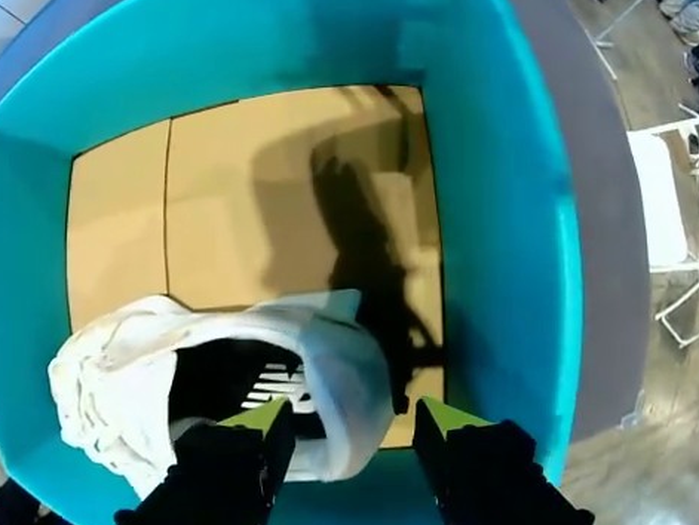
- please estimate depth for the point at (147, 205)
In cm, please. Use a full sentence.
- The camera sees the point at (147, 205) at a depth of 22.4 centimetres.
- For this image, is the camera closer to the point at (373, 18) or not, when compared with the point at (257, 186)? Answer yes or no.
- Yes.
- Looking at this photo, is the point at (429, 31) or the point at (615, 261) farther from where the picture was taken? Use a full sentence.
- Of the two, the point at (429, 31) and the point at (615, 261), the farther is the point at (615, 261).
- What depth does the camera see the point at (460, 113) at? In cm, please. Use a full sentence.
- The camera sees the point at (460, 113) at a depth of 14.7 centimetres.
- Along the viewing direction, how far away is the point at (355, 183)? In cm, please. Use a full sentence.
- The image puts the point at (355, 183) at a depth of 21.9 centimetres.
